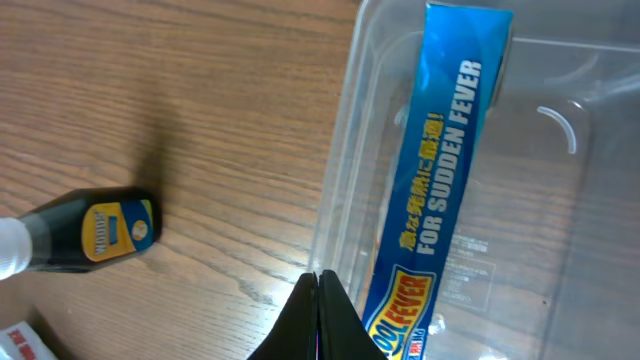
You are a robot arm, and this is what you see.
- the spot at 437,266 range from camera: 0.112 metres
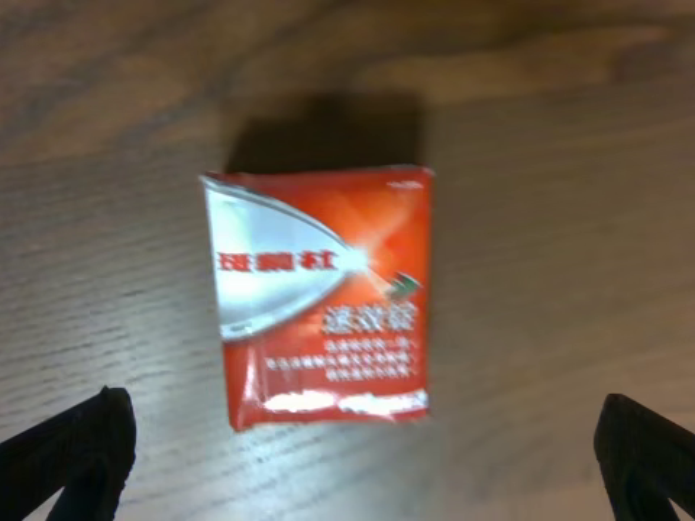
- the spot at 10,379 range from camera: 0.186 metres
